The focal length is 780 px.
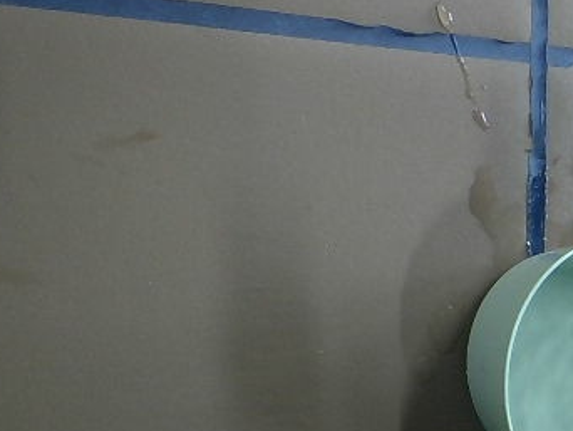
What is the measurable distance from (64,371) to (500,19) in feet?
0.814

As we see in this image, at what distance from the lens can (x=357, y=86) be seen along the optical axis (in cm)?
34.0

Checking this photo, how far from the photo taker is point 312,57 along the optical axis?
1.087 feet

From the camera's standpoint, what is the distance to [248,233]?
1.065ft

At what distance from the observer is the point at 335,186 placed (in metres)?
0.338

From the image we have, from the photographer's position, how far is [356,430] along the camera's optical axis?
346 mm

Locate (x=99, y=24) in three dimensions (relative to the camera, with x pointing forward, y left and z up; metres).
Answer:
(0.299, 0.073, 0.075)

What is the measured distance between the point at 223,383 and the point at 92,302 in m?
0.063

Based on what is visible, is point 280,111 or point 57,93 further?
point 280,111

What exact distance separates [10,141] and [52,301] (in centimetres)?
6.2

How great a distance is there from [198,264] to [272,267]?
32 millimetres

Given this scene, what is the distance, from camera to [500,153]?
0.367m

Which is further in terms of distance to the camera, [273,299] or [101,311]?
[273,299]

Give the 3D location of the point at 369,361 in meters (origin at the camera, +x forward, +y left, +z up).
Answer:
(0.347, -0.036, -0.063)

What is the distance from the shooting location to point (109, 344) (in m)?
0.306

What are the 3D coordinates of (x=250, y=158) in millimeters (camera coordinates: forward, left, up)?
(324, 15, 24)

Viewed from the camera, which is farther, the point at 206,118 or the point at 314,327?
the point at 314,327

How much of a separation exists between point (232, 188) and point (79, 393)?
0.324ft

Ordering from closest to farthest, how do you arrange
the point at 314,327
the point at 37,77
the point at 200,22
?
the point at 37,77 → the point at 200,22 → the point at 314,327

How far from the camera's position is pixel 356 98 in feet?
1.114

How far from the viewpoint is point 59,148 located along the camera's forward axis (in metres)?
0.296

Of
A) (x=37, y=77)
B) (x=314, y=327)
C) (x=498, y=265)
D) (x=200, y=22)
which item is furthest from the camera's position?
(x=498, y=265)

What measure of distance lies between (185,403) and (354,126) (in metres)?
0.135
